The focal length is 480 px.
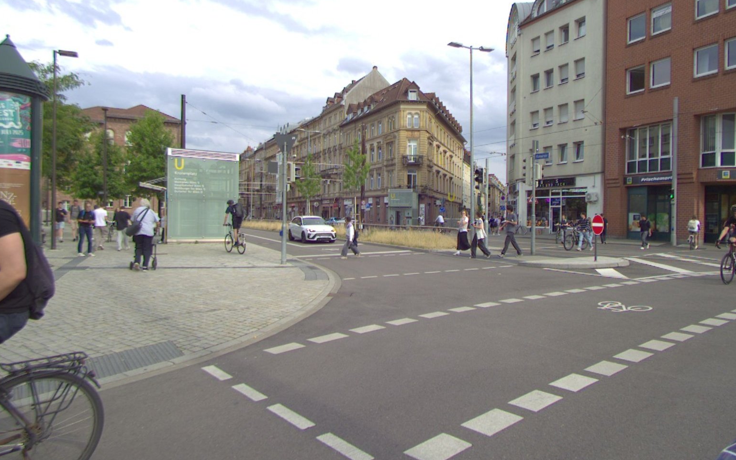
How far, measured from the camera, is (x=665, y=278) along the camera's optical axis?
11.2 m

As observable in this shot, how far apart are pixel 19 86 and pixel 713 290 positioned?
51.8 ft

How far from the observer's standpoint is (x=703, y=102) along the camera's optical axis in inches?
1079

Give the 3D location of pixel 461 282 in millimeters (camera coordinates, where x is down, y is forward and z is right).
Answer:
(1167, 11129, 2149)

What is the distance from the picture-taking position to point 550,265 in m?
14.1

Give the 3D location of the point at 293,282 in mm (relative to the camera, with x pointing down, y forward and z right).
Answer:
(1174, 11053, -1753)

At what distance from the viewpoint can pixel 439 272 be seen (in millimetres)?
13034

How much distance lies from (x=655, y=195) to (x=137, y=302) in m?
36.5

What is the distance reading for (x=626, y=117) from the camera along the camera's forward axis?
31713mm

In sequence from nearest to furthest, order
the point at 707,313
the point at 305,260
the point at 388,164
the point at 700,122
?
the point at 707,313, the point at 305,260, the point at 700,122, the point at 388,164

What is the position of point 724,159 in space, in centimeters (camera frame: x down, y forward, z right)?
(-383, 2721, 2009)

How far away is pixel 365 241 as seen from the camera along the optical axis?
25.0 meters

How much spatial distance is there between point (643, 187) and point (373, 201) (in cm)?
3843

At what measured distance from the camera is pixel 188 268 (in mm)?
12891

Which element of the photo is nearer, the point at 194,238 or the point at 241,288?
the point at 241,288

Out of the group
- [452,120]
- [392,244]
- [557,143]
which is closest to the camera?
[392,244]

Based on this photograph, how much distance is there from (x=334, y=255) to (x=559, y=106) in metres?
26.2

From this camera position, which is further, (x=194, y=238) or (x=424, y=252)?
(x=194, y=238)

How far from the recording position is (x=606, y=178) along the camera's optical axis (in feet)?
110

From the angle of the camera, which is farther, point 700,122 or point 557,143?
point 557,143

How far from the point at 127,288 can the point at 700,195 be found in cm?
3059

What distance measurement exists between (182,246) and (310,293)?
14.4m

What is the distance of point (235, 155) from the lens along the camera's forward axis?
23760 mm
